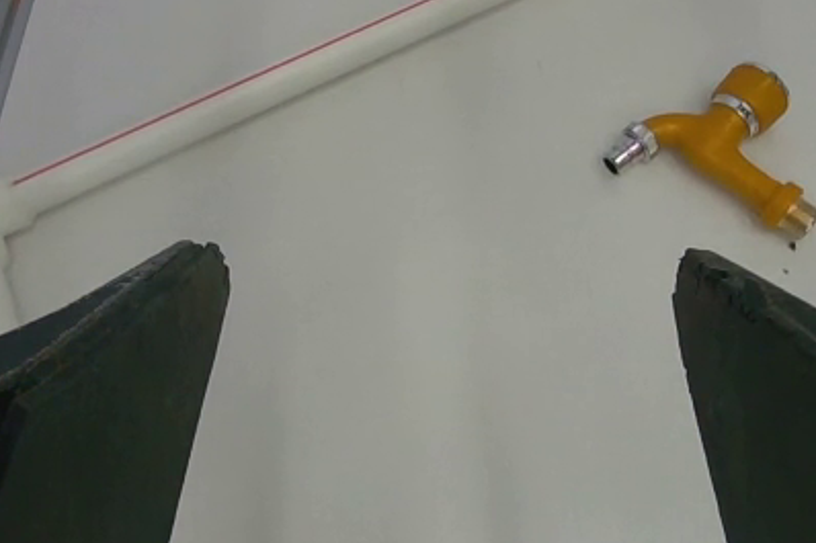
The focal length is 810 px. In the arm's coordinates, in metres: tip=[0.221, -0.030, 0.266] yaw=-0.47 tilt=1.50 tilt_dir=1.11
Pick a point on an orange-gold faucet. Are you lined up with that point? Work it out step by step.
Orange-gold faucet: at (747, 103)
Where the gripper would land if lowered vertically: (479, 541)
Error right in the image ~ 0.152 m
Error up in the image ~ 0.217 m
Image right, in the arm's axes = (cos(yaw), sin(yaw)) = (cos(-0.47), sin(-0.47)) = (0.892, -0.453)
Image up, in the arm's axes = (-sin(yaw), cos(yaw)) = (0.453, 0.892)
Move = error right * image right + error up * image up = 0.152 * (0.892, -0.453) + 0.217 * (0.453, 0.892) = (0.234, 0.125) m
Target = tip + move = (0.221, -0.030) + (0.234, 0.125) = (0.455, 0.095) m
Distance to move = sqrt(0.234**2 + 0.125**2) = 0.265 m
Lined up (within 0.02 m)? 0.265 >= 0.02, so no
